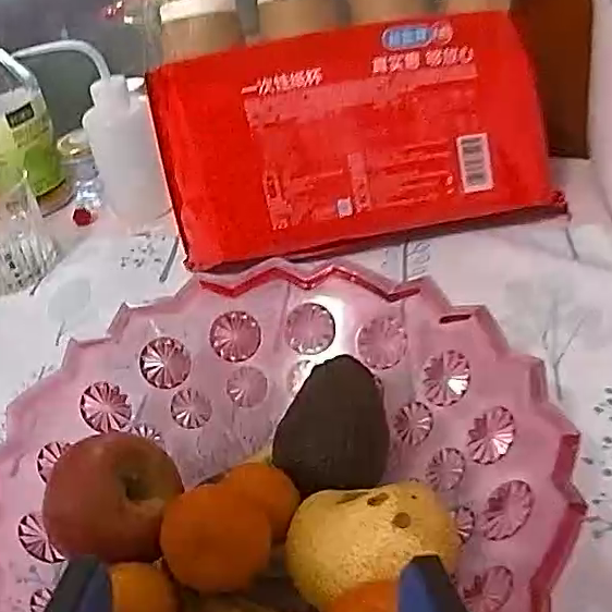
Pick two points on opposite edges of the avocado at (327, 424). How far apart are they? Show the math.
Physical size ≈ 5.3 cm
Opposite edges: (275, 431), (385, 418)
Apparent size = sqrt((385 - 275)^2 + (431 - 418)^2) = 111 px
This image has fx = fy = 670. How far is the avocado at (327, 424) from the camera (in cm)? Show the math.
Depth = focal length * physical size / apparent size = 670 * 5.3 / 111 = 32.0 cm
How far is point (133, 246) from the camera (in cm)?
54.8
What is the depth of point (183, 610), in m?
0.272
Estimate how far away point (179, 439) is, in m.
0.371
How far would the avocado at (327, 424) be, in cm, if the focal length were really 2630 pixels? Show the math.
Depth = focal length * physical size / apparent size = 2630 * 5.3 / 111 = 125.6 cm
